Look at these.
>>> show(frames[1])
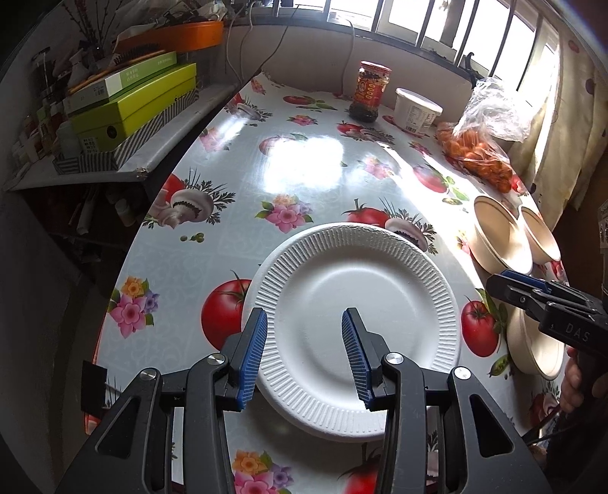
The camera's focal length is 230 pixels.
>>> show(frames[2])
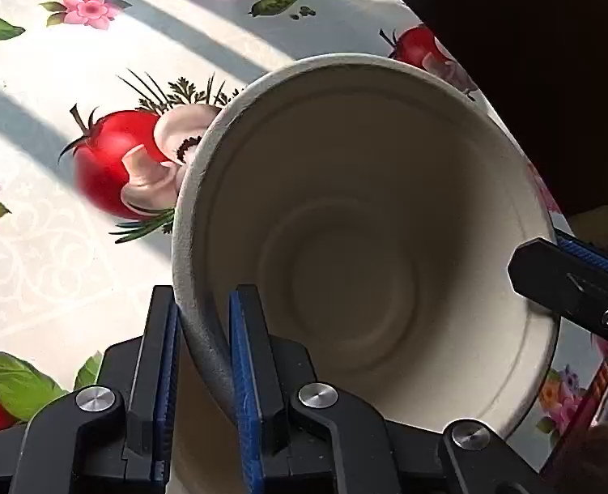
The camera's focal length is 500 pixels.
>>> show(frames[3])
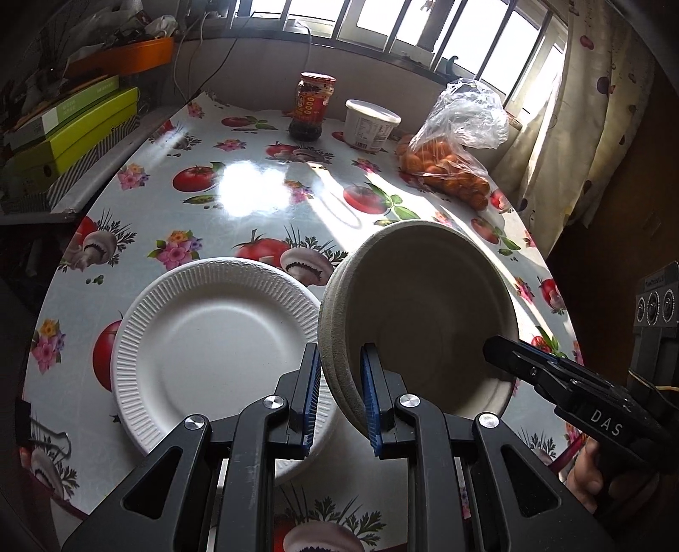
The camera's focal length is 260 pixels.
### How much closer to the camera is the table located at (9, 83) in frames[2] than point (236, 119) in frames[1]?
12.7 cm.

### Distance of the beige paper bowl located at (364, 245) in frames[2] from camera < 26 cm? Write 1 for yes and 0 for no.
1

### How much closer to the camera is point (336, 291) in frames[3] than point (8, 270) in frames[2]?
7.4 cm.

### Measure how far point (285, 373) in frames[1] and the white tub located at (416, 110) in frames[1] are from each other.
54.4 cm.

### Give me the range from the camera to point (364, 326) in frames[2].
18.6 cm.

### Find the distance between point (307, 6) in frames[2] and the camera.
35.4 cm.

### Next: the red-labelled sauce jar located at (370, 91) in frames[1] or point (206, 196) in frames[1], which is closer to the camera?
Point (206, 196) in frames[1].

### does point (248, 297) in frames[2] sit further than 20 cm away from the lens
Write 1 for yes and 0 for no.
0

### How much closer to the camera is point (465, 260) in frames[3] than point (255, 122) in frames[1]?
20.9 cm.

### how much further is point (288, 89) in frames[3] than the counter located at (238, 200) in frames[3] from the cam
23.0 cm.

